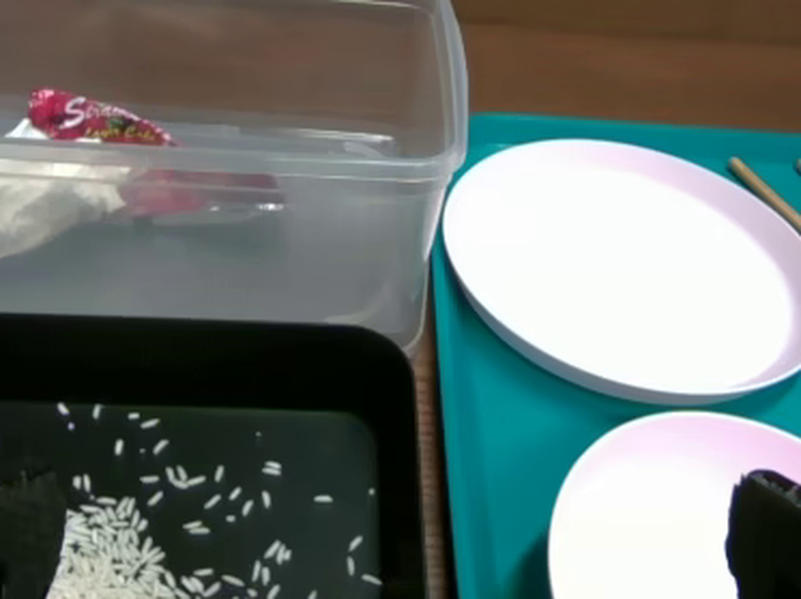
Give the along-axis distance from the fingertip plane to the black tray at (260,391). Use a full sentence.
To be level with the black tray at (260,391), the gripper must still advance 14.7 centimeters.
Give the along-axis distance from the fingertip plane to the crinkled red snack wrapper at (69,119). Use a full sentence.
To be level with the crinkled red snack wrapper at (69,119), the gripper must still advance 25.6 centimeters.
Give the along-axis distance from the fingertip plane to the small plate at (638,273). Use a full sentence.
To be level with the small plate at (638,273), the gripper must still advance 24.0 centimeters.
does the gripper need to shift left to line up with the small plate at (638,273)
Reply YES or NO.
NO
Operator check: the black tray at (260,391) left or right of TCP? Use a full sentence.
Relative to the end effector, the black tray at (260,391) falls on the left.
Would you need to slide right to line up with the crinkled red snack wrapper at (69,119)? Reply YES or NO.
NO
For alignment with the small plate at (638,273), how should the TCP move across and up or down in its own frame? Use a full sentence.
The sideways and vertical offset from the gripper's axis to the small plate at (638,273) is 12.0 centimeters to the right and 9.3 centimeters down.
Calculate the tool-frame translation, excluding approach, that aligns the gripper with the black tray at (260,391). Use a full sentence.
The alignment correction needed for the black tray at (260,391) in gripper coordinates is 5.3 centimeters to the left and 9.5 centimeters down.
